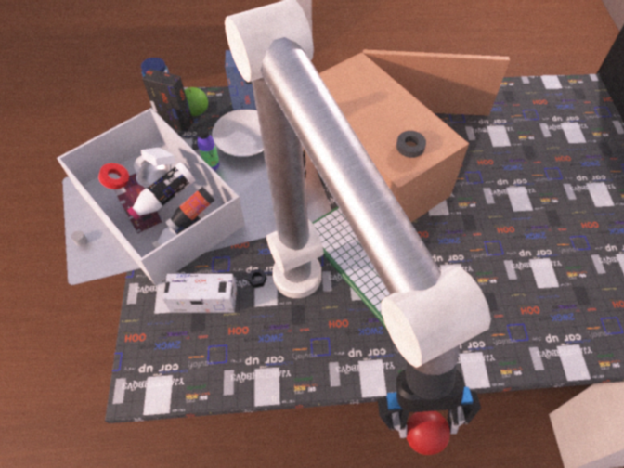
Q: Determine whether the box @ [200, 292] or the bowl @ [239, 133] is closer to the camera.
A: The box.
Q: Determine whether the point at [247, 288] or the point at [48, 173] is closer to the camera.
A: The point at [247, 288].
Q: Determine whether the point at [331, 311] or the point at [92, 125] is closer to the camera.
A: The point at [331, 311].
